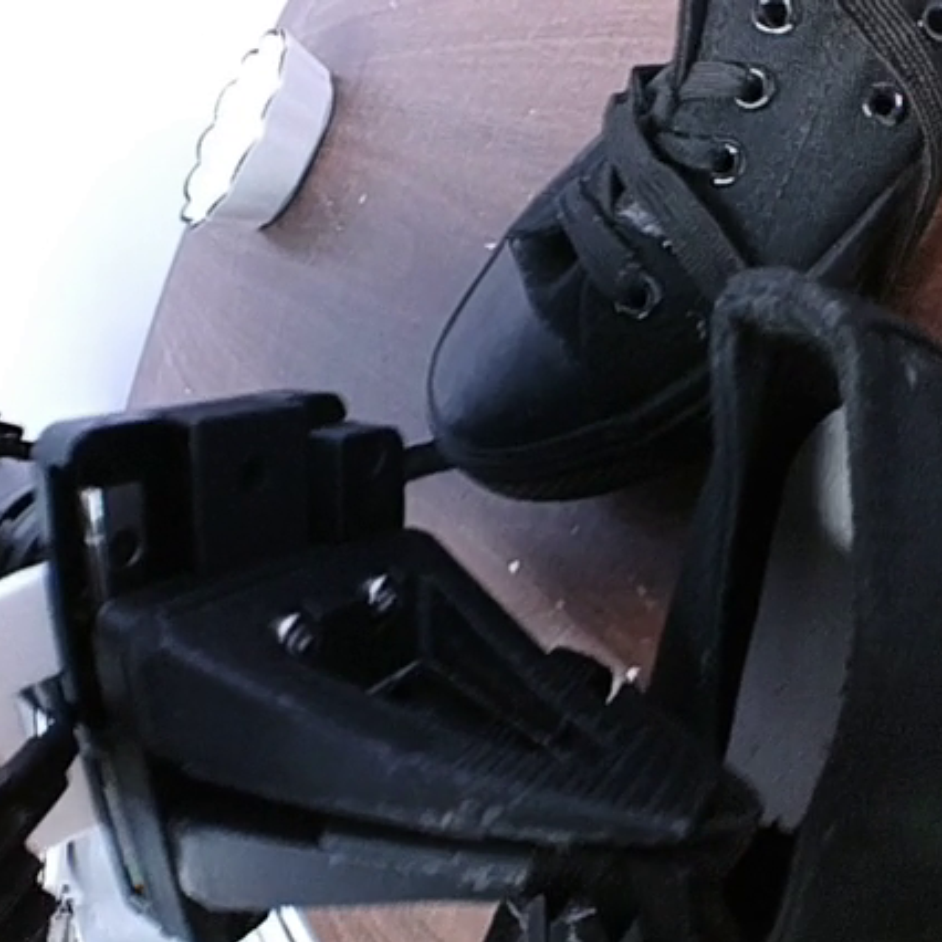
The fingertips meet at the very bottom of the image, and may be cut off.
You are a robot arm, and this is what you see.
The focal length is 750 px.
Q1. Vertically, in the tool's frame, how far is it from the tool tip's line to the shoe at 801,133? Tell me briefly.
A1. 10.5 cm up.

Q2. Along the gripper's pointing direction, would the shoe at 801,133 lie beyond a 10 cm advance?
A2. No.

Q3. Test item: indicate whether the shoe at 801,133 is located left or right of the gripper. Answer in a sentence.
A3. I'd say right.

